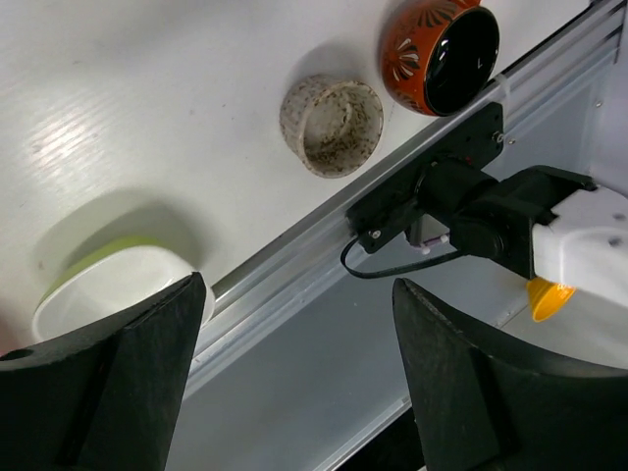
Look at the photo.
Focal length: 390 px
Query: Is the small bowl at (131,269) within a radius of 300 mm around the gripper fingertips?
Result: Yep
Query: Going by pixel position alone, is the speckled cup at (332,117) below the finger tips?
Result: Nope.
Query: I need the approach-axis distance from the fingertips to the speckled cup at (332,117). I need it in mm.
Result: 188 mm ahead.
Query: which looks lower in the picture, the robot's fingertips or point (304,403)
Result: In the picture, point (304,403) appears lower than the robot's fingertips.
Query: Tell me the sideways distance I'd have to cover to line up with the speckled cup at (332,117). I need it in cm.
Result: Something like 1.9 cm right.
